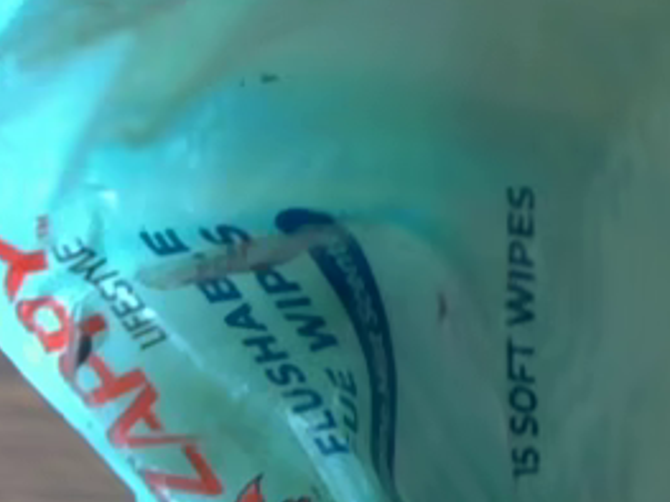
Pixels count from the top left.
Any idea how far pixel <248, 426> is from pixel <42, 21>, in centimetres?

approx 4.4 cm

depth of pixel <164, 383>
Use centimetres.

Close to 8.7 cm.

How far are pixel <653, 281> and pixel <199, 197> from each other, in centimetres?

About 4.4 cm, straight-line.

I need to know: is pixel <653, 281> over 3.9 cm from the camera?

yes

